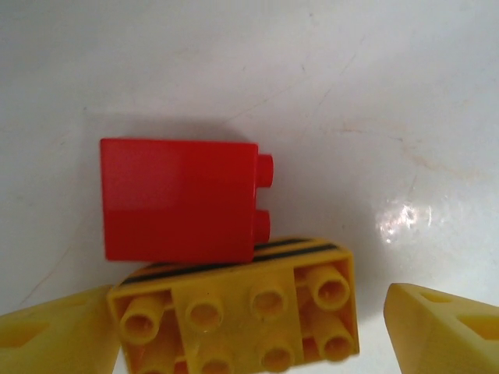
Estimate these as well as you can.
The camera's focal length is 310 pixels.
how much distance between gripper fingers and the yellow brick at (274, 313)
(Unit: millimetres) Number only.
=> 18
